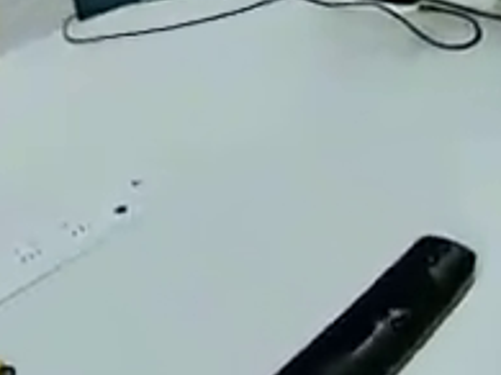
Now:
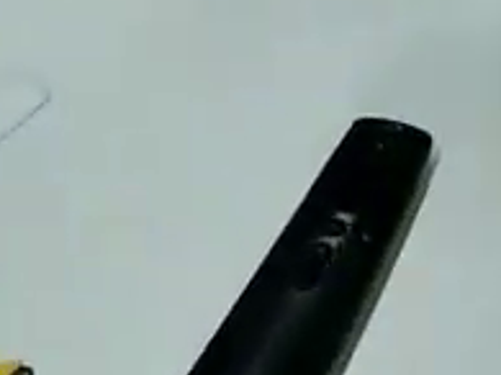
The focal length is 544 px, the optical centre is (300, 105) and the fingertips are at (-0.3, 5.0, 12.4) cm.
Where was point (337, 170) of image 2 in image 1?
[398, 272]
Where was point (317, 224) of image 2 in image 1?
[370, 309]
